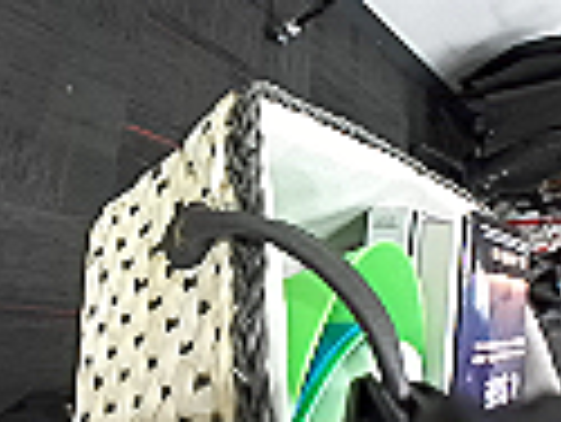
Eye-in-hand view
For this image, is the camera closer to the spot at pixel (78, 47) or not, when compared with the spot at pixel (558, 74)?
yes
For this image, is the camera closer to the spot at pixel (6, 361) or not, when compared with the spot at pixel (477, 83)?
yes
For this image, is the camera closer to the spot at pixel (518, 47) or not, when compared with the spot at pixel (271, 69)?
no
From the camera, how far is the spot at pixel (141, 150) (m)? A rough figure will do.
1.0 metres
